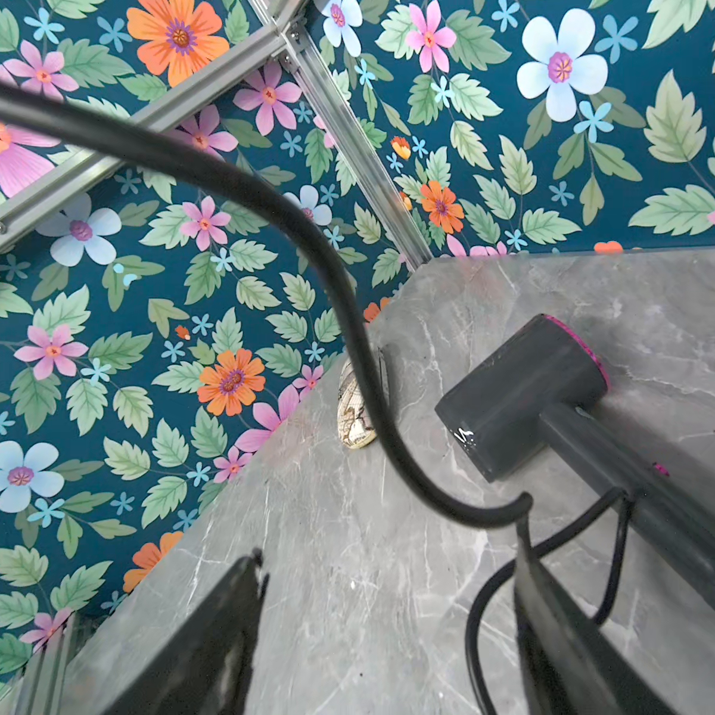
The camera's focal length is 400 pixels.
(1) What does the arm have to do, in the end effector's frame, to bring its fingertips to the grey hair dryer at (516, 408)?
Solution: Right: 3.9 inches / down: 3.0 inches / forward: 7.0 inches
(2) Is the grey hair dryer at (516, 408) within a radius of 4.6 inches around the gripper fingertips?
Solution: No
